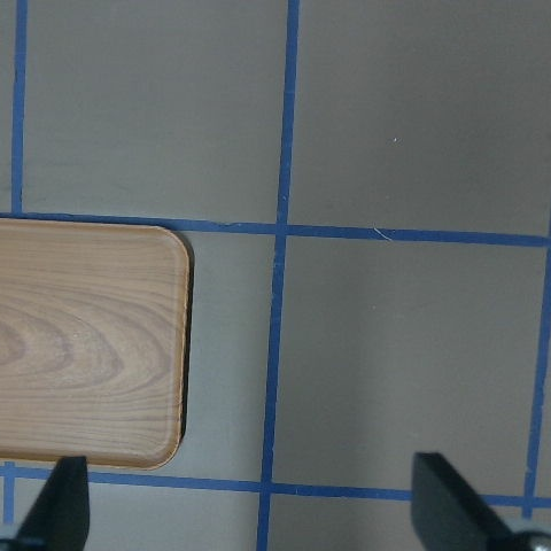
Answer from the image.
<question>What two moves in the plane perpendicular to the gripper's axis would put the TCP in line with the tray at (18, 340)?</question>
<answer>Left 19.0 centimeters / down 4.0 centimeters</answer>
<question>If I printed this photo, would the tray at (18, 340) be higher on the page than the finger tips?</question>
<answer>Yes</answer>
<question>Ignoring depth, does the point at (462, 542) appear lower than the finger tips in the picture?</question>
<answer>Yes</answer>
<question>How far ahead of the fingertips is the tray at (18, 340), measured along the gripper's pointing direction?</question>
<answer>33.5 centimeters</answer>
